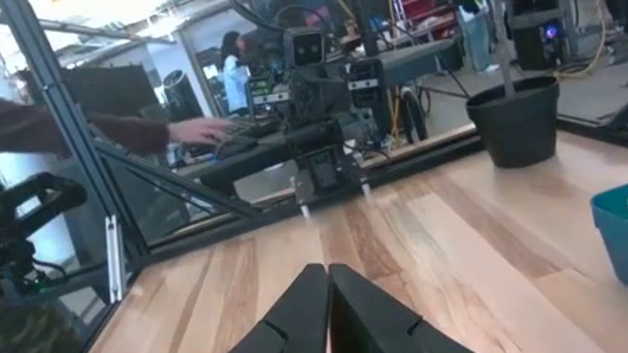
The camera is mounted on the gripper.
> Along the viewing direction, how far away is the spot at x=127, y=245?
762 mm
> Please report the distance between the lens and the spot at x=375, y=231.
603 mm
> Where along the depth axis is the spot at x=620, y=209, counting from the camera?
367 mm
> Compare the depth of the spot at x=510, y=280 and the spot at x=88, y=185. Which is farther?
the spot at x=88, y=185
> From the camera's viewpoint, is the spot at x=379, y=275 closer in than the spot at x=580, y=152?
yes
